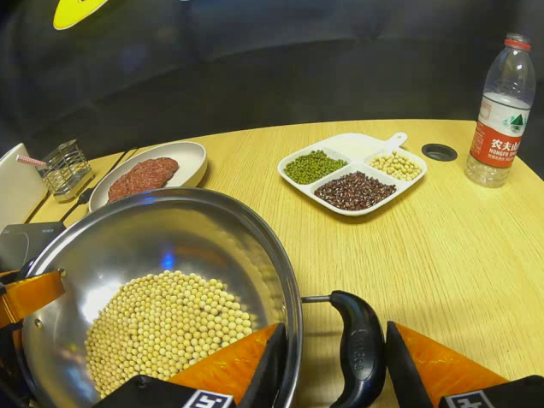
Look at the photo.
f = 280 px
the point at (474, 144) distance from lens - 27.4 centimeters
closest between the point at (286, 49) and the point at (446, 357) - the point at (446, 357)
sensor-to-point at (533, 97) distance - 18.5 centimeters
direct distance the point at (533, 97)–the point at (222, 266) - 39.4 centimeters
